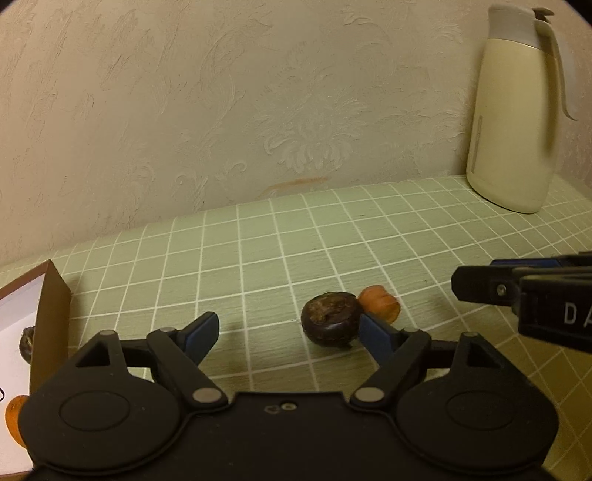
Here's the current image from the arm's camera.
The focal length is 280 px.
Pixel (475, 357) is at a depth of 8 cm.
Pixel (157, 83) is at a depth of 23 cm.
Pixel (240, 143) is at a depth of 30 cm.
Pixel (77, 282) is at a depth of 23 cm.
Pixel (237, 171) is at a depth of 32 cm.
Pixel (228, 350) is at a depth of 17 cm.
